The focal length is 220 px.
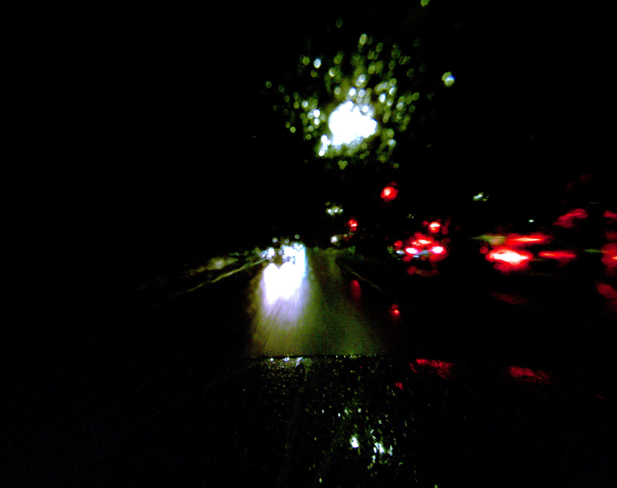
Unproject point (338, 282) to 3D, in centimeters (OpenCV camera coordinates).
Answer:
(115, 145, 871)

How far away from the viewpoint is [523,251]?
239 inches

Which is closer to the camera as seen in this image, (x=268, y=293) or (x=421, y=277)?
(x=268, y=293)

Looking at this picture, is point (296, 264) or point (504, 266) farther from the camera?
point (296, 264)

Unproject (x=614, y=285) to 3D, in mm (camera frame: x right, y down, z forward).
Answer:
(8689, 1098, 6177)

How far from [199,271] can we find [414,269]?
11076 millimetres

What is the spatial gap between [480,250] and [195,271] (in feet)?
38.1

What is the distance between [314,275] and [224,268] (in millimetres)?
6217

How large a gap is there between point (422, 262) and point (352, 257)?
22.7 feet

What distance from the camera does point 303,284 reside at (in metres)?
8.72

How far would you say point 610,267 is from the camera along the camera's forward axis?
20.5 feet

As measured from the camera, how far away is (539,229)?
165 feet

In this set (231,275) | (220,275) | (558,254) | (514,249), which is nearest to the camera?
(558,254)

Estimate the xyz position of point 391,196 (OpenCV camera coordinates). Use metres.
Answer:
(8.28, -4.98, 21.81)

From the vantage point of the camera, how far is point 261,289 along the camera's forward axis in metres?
8.03

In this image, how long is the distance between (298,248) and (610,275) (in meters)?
30.6

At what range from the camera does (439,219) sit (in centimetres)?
2280

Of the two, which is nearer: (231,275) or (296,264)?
(231,275)

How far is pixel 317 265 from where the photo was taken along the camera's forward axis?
49.5 ft

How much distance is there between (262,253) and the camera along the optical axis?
26.1 meters

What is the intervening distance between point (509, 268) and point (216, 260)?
13.2m

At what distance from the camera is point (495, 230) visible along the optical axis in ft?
199

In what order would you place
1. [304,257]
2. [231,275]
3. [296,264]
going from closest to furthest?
1. [231,275]
2. [296,264]
3. [304,257]
